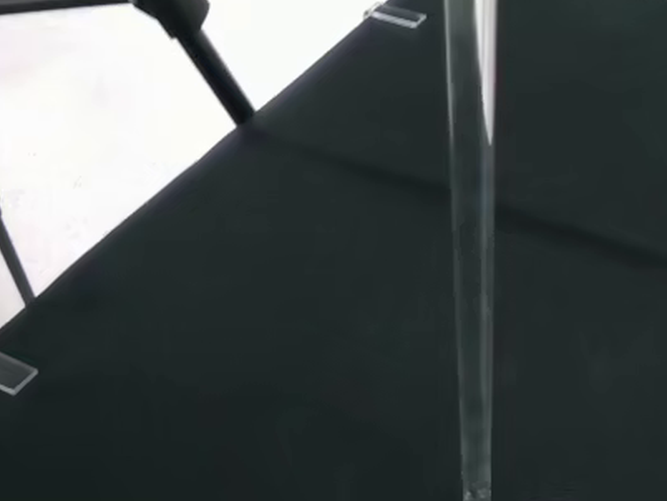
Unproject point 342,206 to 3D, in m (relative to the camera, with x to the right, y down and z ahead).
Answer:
(0.006, -0.028, 0.636)

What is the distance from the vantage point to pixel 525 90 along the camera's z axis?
2.379ft

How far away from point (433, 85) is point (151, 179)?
1094 mm

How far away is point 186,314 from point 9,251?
811 mm

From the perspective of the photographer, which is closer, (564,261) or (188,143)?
(564,261)

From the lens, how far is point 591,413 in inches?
19.55

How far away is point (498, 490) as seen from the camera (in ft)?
1.531

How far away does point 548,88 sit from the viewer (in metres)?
0.725

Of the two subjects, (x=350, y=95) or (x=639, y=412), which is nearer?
(x=639, y=412)

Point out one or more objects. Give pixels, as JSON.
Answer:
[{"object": "long glass rod", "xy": [472, 262]}]

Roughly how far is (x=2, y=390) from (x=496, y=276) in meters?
0.273

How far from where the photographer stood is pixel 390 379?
0.524 meters

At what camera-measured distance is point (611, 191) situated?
2.069 feet

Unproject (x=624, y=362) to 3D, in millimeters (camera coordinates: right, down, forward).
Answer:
(153, 59, 522)

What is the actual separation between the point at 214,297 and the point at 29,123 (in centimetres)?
145.6

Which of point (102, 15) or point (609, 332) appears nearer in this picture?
point (609, 332)

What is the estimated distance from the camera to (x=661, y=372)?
20.23 inches

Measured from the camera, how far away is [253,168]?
0.673 meters
